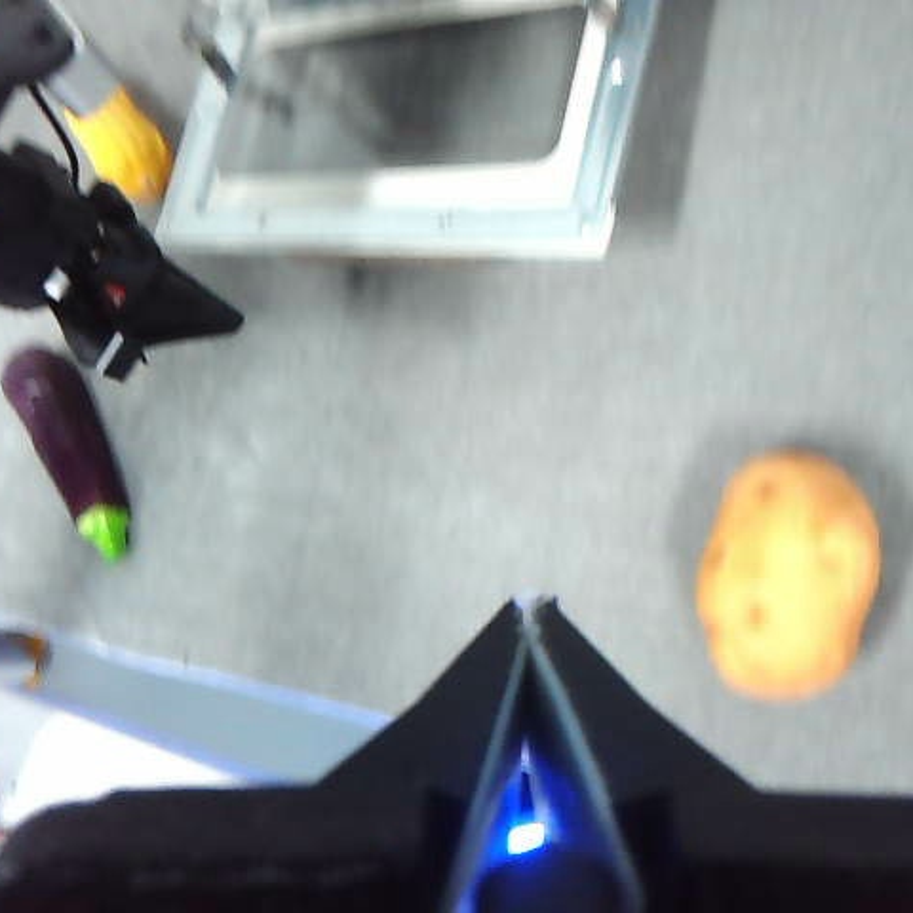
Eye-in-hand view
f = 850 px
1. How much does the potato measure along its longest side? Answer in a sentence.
The estimated length of the potato is 9.6 cm.
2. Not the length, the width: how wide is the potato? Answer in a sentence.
From the image, the width of the potato is estimated at 6.5 cm.
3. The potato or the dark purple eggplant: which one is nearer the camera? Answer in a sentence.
Of the two, the potato and the dark purple eggplant, the one nearest the camera is the potato.
